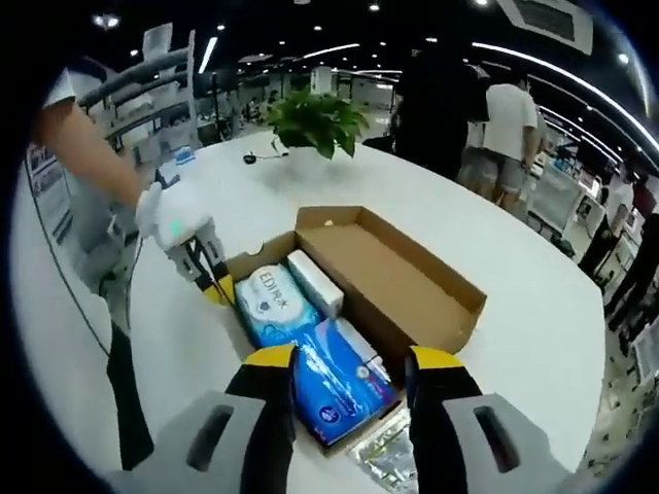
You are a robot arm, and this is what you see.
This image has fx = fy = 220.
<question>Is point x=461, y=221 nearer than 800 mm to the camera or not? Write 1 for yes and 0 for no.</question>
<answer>1</answer>
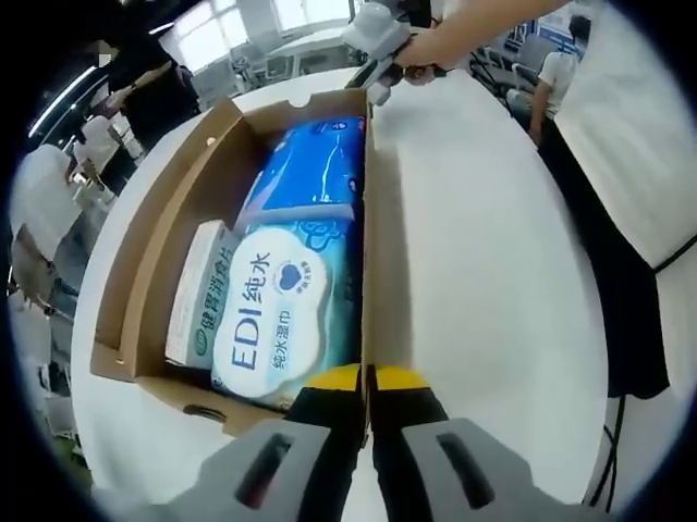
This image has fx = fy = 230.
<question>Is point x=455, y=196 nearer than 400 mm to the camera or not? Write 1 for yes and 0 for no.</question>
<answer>1</answer>
